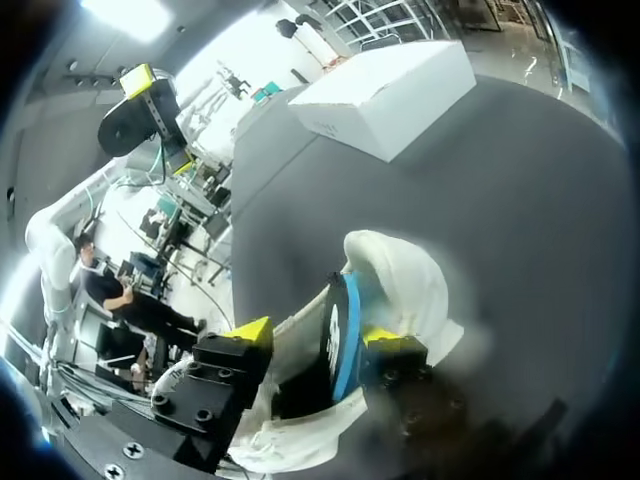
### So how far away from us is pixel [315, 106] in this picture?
13.3 inches

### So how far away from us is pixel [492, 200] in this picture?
6.2 inches

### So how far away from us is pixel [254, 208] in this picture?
19.8 inches

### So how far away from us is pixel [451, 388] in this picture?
4.4 inches

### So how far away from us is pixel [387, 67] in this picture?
9.6 inches

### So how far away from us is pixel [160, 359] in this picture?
52.4 inches

